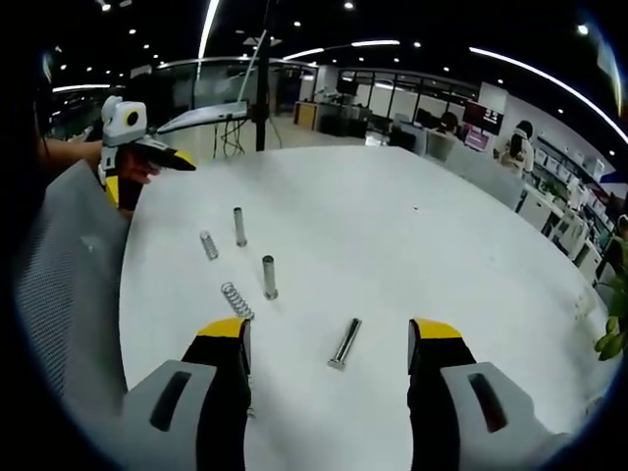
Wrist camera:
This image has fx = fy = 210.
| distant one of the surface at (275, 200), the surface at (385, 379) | surface at (275, 200) |
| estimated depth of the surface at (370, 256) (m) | 0.30 |
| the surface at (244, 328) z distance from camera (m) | 0.09 |
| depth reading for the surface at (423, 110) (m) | 3.65 |
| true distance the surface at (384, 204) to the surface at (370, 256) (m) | 0.19 |
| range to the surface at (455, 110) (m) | 3.24 |
